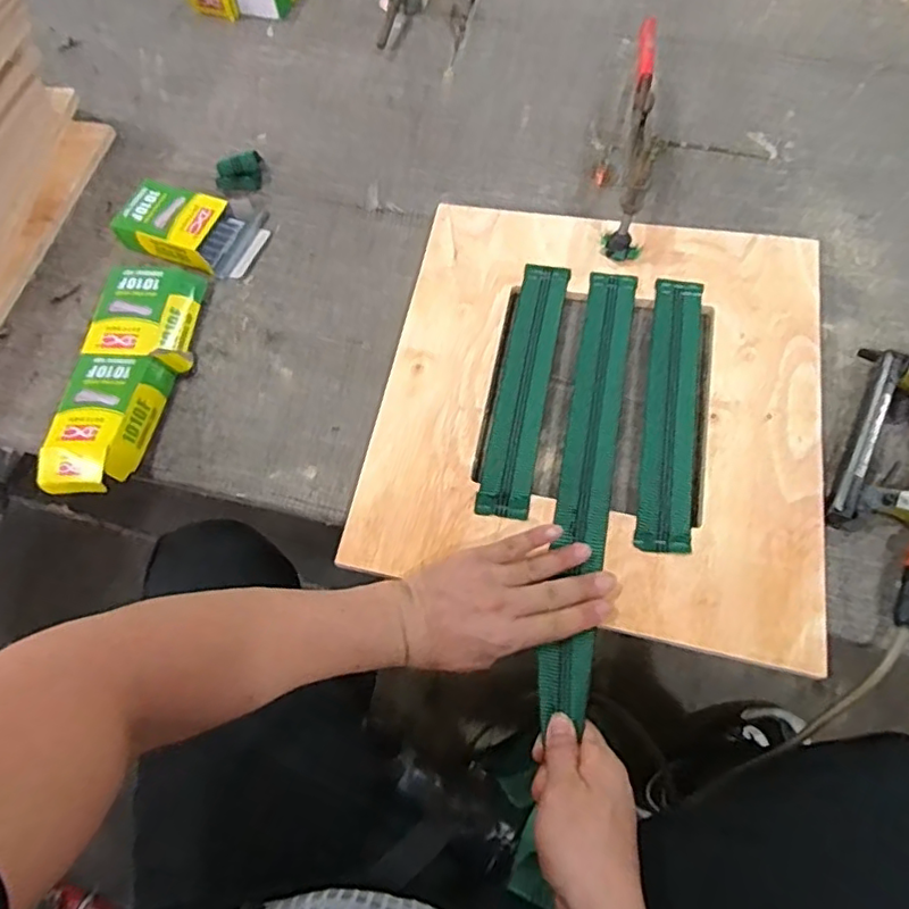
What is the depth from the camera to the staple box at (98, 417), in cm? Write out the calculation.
Opposite edges: (133, 357), (73, 494)
Physical span across the view ≈ 14.4 cm
Span in the image = √((133 − 73)² + (494 − 357)²) = 150 px
Focal length ≈ 650 px
Distance from the camera = focal length × physical span ÷ span in the image = 650 × 14.4 ÷ 150 = 62.4 cm
